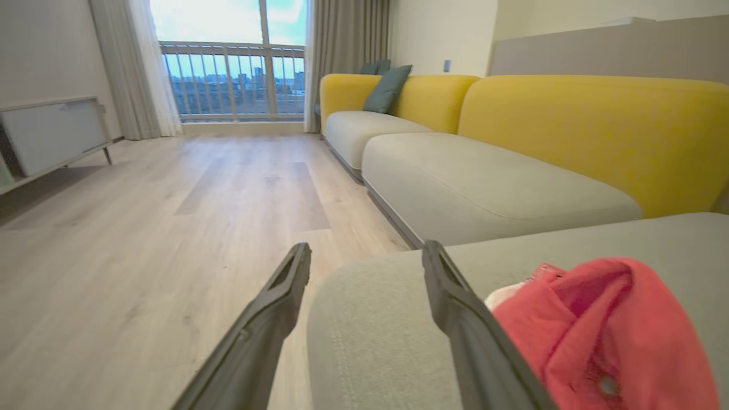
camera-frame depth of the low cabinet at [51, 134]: 5 feet
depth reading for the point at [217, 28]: 11 feet
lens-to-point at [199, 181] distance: 6 feet
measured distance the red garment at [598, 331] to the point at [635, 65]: 4 feet
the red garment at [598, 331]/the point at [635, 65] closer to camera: The red garment at [598, 331]
